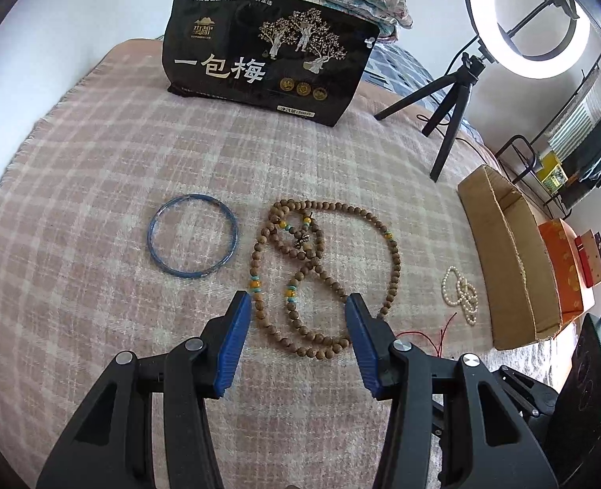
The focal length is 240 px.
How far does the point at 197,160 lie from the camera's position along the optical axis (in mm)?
200

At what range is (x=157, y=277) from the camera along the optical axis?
0.483 ft

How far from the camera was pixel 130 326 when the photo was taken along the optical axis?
0.13 meters

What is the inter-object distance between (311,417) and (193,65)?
0.35 meters

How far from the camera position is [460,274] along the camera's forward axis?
0.23 metres

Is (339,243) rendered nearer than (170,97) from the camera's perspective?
Yes

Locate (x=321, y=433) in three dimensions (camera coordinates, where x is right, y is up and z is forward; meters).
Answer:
(0.015, -0.133, 0.133)

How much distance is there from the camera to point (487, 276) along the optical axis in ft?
0.80

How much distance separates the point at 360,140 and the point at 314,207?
14.5cm

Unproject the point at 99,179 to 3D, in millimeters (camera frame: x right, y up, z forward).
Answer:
(-181, 57, 158)

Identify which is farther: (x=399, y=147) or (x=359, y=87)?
(x=359, y=87)

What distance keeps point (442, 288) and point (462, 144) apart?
0.41 metres

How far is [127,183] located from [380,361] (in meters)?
0.22

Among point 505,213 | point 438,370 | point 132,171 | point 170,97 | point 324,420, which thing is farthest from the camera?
point 505,213

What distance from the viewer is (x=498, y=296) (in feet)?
0.72

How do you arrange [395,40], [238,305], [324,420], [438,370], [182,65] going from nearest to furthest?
[438,370]
[238,305]
[324,420]
[182,65]
[395,40]

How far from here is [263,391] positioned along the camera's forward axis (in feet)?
0.45

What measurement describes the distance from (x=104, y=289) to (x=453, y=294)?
0.32 m

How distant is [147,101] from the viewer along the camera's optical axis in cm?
21.6

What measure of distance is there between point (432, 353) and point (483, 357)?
9.6 centimetres

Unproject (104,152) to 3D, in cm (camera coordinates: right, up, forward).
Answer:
(-19.4, 8.8, 16.9)

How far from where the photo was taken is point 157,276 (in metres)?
0.15

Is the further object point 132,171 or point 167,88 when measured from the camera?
point 167,88
